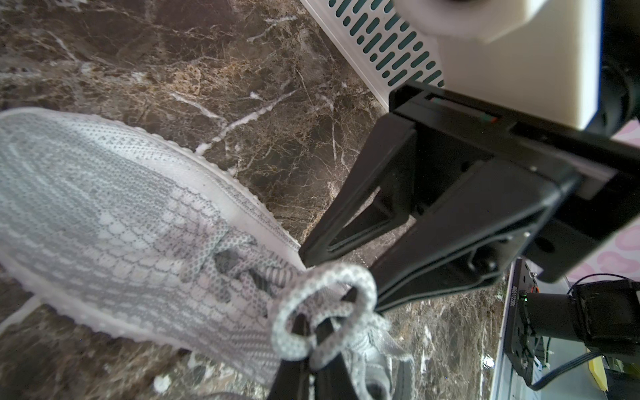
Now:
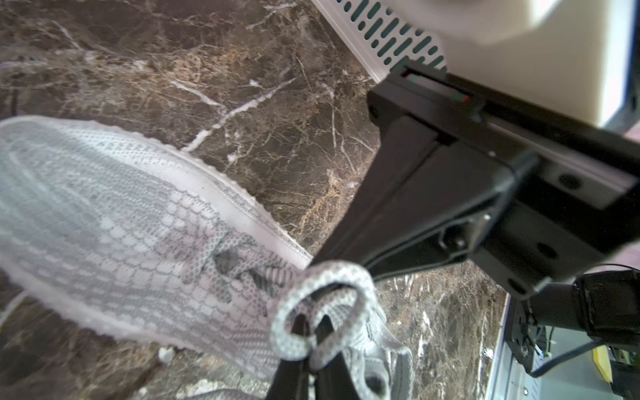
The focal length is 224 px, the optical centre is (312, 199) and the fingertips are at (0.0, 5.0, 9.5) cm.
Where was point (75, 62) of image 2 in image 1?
[71, 74]
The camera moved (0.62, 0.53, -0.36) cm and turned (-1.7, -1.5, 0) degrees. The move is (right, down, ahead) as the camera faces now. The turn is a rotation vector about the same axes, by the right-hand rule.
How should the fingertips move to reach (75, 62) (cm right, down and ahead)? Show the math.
Match in image 1: (71, 74)
Lens distortion: small
With the camera's turn undone = (71, 74) rotated by (1.7, 1.5, 0) degrees = (79, 69)
Shift in y = 69 - 62 = 7 px, too small to triangulate
Depth by eye ≈ 13.7 cm
Right of the camera ≈ -14.5 cm
Down from the camera ≈ -7.9 cm
From the fingertips = (right, down, depth) - fingertips = (-14.5, -7.9, 13.7) - (0.0, 5.0, 9.5) = (-14.5, -12.9, 4.2) cm
Between the fingers? no
